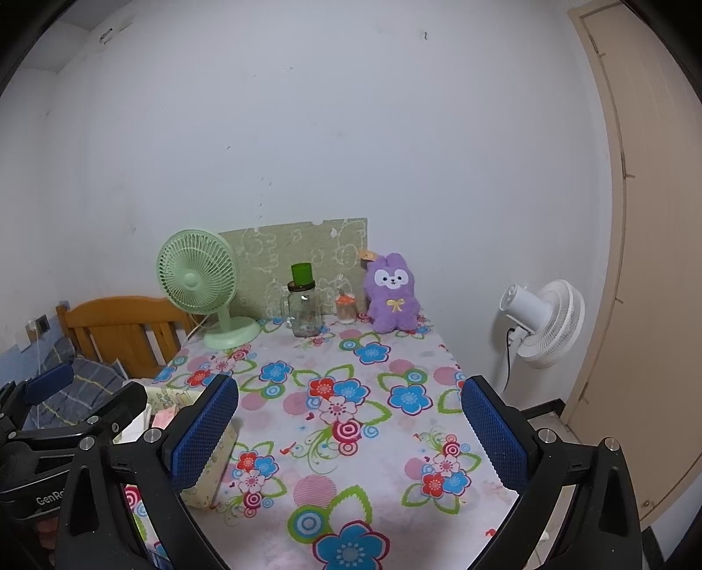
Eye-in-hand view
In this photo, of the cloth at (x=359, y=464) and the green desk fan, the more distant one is the green desk fan.
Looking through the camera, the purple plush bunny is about 69.7 cm away.
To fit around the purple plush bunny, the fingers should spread 12.1 cm.
